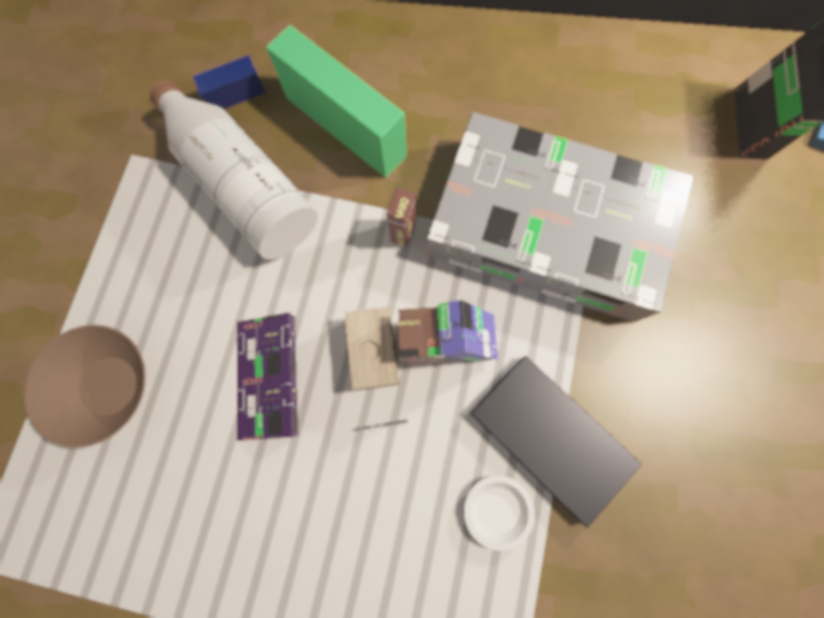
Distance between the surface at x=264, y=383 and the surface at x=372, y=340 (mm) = 108
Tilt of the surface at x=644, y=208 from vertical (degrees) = 90
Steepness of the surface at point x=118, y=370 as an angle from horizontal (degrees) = 1
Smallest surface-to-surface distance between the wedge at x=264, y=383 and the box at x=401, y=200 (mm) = 119
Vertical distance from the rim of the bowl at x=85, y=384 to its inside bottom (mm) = 30
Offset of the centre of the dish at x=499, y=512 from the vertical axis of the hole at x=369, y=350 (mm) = 176
